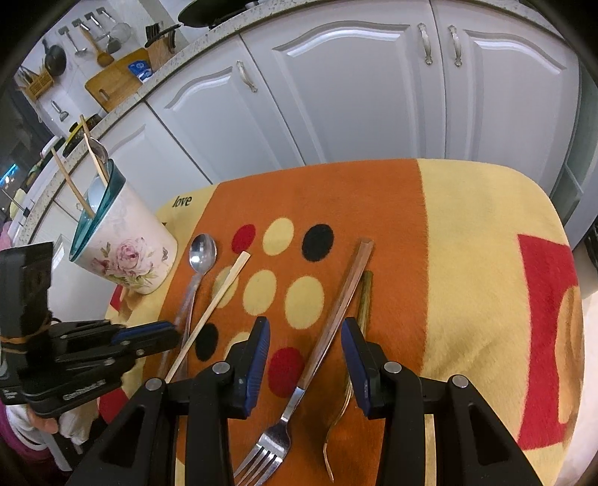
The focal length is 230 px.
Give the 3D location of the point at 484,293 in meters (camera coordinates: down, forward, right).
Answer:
(0.019, 0.121, 0.126)

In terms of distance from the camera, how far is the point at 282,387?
0.468 feet

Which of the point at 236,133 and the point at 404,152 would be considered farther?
the point at 236,133

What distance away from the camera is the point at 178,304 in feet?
0.720

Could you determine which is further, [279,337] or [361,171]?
[361,171]

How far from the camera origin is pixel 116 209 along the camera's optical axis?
6.73 inches

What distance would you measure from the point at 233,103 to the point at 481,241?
69.8 cm

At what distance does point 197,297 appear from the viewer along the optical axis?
0.213 meters

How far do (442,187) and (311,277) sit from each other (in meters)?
0.144

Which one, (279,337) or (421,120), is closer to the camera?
(279,337)

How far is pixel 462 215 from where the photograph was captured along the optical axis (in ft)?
0.499

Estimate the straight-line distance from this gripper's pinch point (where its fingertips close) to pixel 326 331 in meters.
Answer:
0.028

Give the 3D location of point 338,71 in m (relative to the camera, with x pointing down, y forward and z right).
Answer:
(-0.459, 0.396, 0.089)

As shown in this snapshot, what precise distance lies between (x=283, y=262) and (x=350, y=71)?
508 millimetres

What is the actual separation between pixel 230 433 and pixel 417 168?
284mm

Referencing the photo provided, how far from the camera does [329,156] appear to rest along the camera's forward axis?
0.662 meters

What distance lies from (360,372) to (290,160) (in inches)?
29.65

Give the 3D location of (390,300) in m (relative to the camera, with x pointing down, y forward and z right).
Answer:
(0.023, 0.147, 0.060)

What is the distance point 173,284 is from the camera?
239mm

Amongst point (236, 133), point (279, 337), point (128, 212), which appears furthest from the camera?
point (236, 133)

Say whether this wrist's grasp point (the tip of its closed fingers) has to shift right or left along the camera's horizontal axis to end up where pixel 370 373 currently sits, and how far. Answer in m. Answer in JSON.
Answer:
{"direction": "right", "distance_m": 0.024}

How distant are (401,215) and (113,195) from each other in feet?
0.893

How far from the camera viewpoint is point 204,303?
206 mm

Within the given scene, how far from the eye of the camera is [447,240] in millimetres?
149

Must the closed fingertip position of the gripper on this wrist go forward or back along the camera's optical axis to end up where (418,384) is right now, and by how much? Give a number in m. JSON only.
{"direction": "back", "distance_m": 0.065}

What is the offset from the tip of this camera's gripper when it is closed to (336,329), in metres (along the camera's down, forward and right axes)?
(0.006, 0.019, 0.023)

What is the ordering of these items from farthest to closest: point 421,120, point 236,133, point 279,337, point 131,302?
point 236,133
point 421,120
point 131,302
point 279,337
